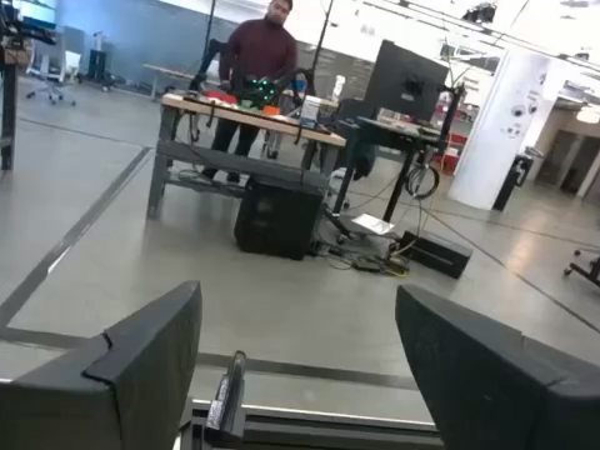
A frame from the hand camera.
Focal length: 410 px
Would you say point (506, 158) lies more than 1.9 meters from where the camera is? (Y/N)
Y

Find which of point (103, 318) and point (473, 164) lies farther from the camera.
point (473, 164)

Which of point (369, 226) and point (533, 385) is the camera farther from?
point (369, 226)

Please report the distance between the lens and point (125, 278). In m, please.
1.63 meters

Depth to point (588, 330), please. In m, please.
2.29 meters

